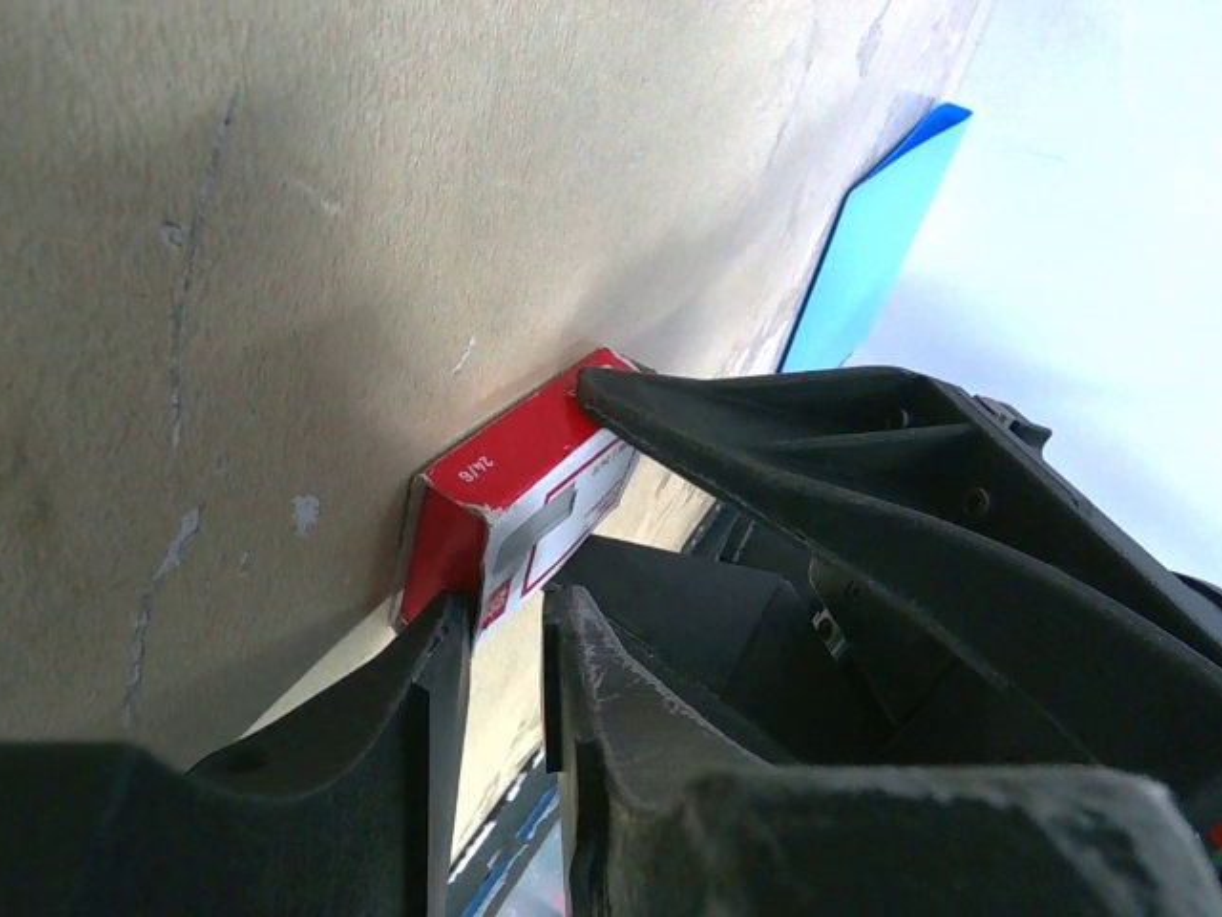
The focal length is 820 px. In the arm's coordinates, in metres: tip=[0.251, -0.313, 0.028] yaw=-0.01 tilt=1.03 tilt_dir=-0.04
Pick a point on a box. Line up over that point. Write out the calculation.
Box: pixel (516, 491)
Where the gripper would land: (425, 556)
Gap right in the image ≈ 0.010 m
Gap up in the image ≈ 0.018 m
Image right, in the arm's axes = (cos(yaw), sin(yaw)) = (cos(-0.01), sin(-0.01)) = (1.000, -0.010)
Image up, in the arm's axes = (-sin(yaw), cos(yaw)) = (0.010, 1.000)
Move = gap right × image right + gap up × image up = 0.010 × (1.000, -0.010) + 0.018 × (0.010, 1.000) = (0.010, 0.018) m
Goal = tip + move = (0.251, -0.313) + (0.010, 0.018) = (0.261, -0.295) m
Distance to move = √(0.010² + 0.018²) = 0.021 m
Lined up already (within 0.02 m)? 0.021 ≥ 0.02, so no
